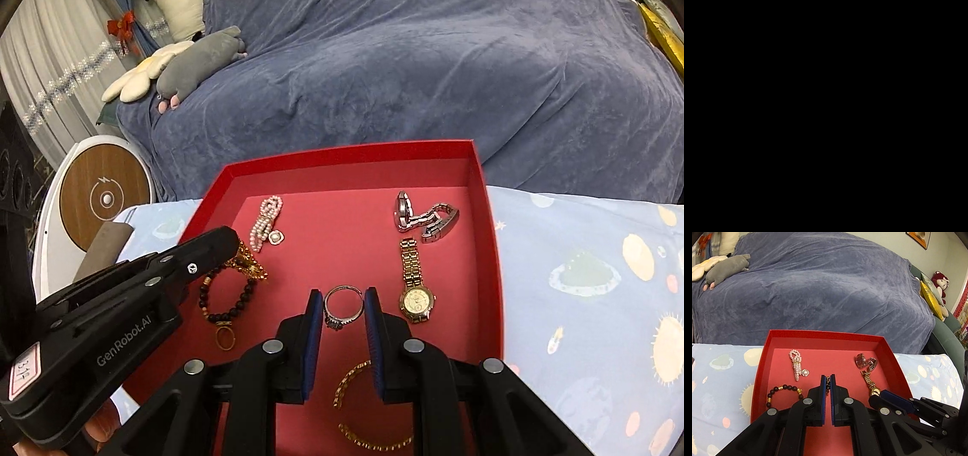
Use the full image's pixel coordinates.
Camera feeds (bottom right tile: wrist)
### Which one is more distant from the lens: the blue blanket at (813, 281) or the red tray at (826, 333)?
the blue blanket

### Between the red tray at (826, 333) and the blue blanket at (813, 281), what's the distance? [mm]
484 mm

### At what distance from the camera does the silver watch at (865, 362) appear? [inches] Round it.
9 in

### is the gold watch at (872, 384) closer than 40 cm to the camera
yes

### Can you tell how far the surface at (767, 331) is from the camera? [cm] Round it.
62 cm

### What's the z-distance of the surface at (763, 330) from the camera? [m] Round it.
0.61 m

